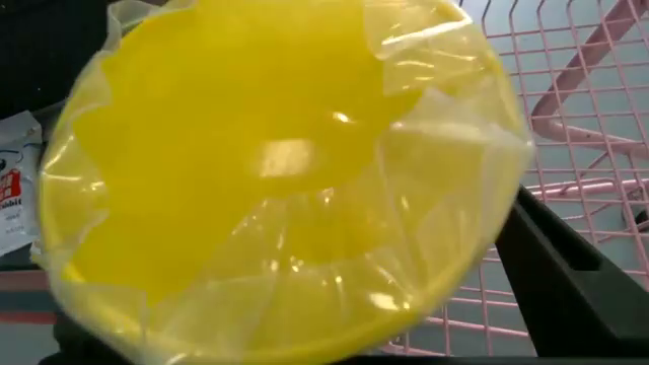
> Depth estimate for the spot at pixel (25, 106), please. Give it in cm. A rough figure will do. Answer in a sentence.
Along the camera's viewing axis, the spot at pixel (25, 106) is 62 centimetres out.
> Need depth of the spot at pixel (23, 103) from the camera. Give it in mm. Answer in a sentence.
The distance between the lens and the spot at pixel (23, 103) is 611 millimetres.
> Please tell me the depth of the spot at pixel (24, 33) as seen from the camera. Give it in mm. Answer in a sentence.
The camera is separated from the spot at pixel (24, 33) by 466 millimetres.
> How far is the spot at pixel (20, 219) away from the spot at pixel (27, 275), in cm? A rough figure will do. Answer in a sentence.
Measured point to point, the spot at pixel (20, 219) and the spot at pixel (27, 275) are 8 centimetres apart.
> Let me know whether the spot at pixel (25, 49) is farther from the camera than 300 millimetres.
yes
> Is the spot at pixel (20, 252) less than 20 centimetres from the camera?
no
